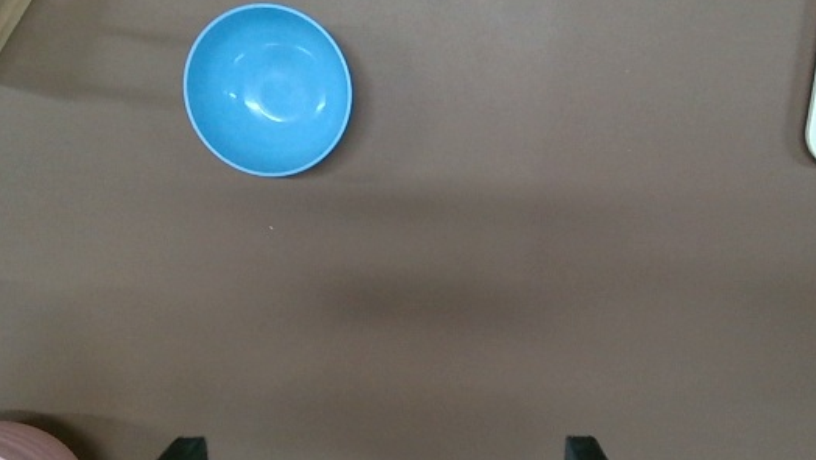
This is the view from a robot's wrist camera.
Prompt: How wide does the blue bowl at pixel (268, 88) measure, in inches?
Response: 5.3 in

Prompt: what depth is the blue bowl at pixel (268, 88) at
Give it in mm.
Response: 520 mm

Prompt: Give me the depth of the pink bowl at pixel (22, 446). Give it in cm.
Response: 54.9 cm

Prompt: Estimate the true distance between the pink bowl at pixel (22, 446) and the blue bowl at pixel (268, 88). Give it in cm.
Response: 40.0 cm

